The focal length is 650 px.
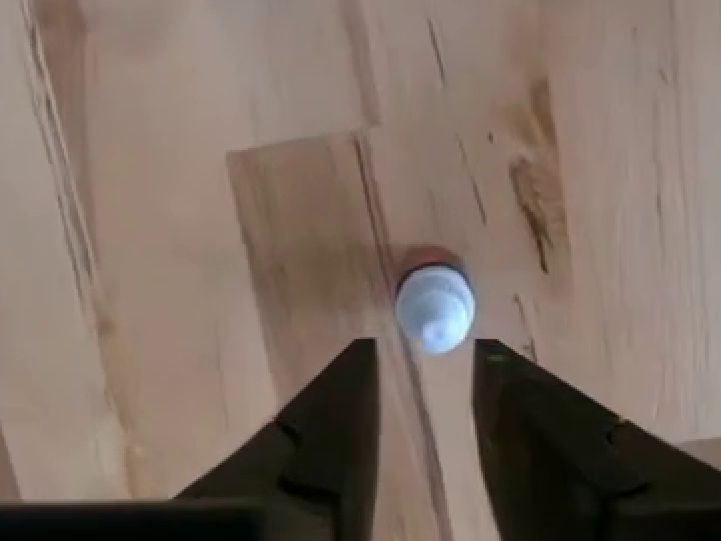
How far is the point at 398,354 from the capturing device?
18.2cm

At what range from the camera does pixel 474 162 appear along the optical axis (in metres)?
0.169

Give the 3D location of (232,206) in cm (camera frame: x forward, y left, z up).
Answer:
(17.8, 3.5, 1.8)

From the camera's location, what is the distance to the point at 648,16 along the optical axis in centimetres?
15.8

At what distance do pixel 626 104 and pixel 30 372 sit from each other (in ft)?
0.602

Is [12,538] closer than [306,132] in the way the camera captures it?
Yes

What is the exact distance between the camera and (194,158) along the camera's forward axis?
0.577 ft

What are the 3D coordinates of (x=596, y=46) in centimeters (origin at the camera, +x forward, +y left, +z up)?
(16.1, -5.9, 5.6)

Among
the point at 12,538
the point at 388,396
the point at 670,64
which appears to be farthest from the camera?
the point at 388,396

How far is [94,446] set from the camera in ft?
0.645

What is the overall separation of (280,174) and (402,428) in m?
0.079

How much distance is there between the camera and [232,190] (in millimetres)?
177

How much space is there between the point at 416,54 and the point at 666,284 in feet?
0.294

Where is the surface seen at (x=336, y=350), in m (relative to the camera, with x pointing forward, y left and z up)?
(0.184, 0.007, -0.022)

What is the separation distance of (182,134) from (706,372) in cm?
15.6

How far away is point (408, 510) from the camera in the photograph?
0.192m

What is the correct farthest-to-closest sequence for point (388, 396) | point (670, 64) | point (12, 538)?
point (388, 396)
point (670, 64)
point (12, 538)

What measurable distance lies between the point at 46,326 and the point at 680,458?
0.176m

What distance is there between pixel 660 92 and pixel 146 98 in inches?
5.28

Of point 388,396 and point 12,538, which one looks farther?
point 388,396

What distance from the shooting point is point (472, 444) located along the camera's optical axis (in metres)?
0.186

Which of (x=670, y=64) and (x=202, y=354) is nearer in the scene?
(x=670, y=64)

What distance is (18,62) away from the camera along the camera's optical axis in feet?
0.573
